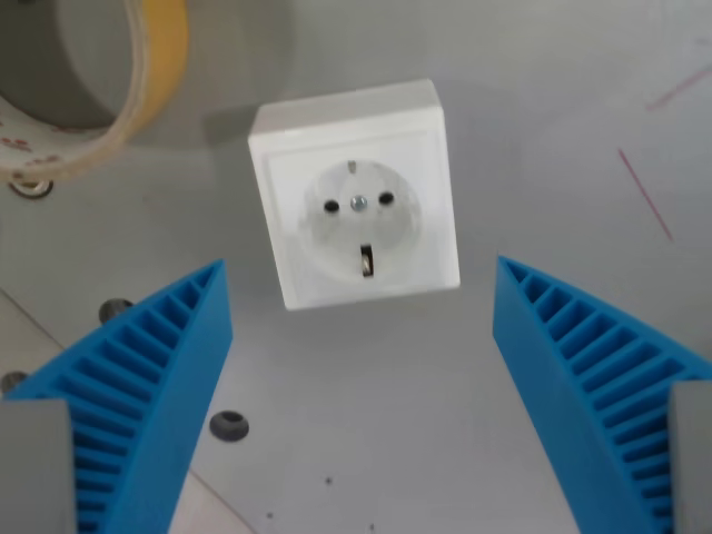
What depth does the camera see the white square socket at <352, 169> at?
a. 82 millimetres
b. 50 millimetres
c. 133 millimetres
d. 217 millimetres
d. 217 millimetres
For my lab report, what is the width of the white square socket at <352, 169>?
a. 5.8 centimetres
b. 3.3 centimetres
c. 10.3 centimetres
a. 5.8 centimetres
